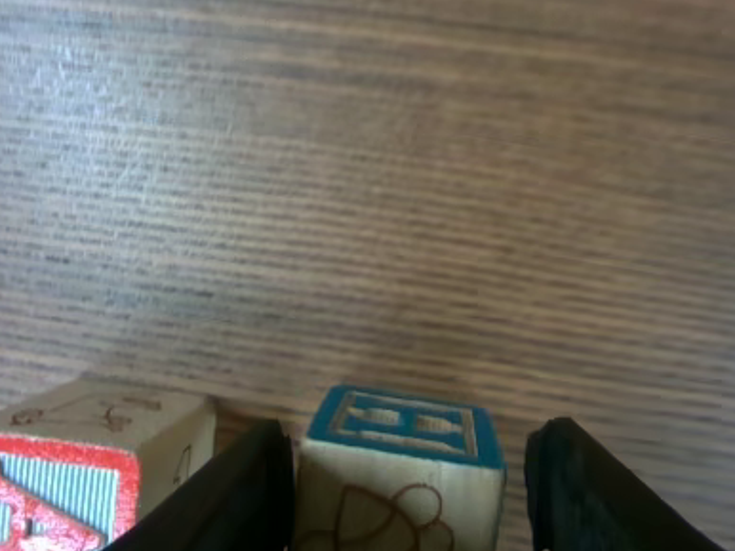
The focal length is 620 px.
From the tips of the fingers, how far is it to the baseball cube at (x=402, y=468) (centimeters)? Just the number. 1.5
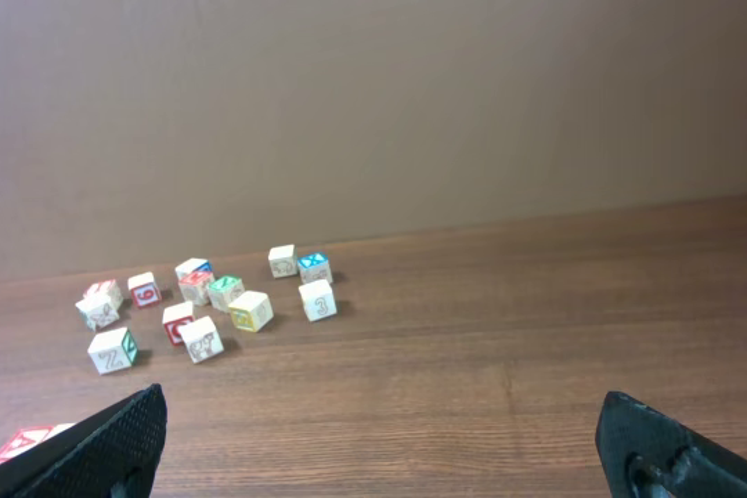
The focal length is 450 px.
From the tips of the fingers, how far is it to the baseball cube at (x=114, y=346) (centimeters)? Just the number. 42.5
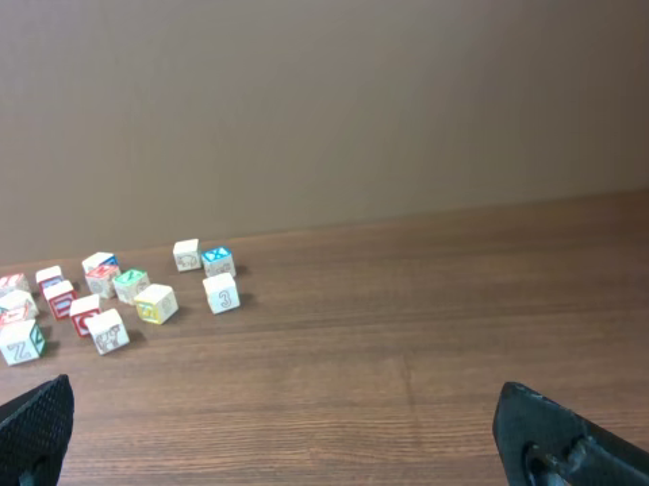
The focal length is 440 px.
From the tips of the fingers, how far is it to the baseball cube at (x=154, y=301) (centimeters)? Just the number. 39.0
